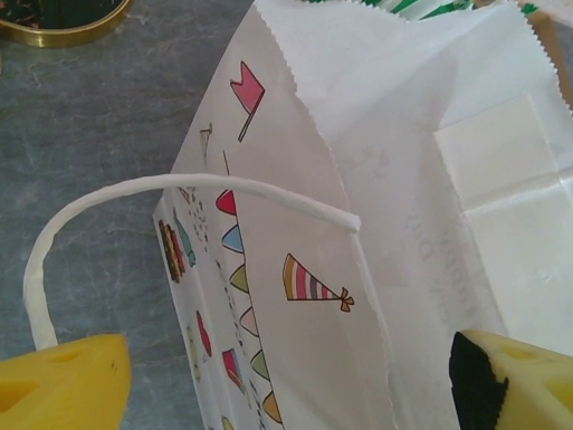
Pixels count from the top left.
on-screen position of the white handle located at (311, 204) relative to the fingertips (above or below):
above
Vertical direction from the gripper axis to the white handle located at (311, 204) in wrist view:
up
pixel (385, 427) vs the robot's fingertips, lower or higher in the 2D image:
lower
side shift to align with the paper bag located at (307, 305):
0.6 cm to the right
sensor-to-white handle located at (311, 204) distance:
11.7 cm
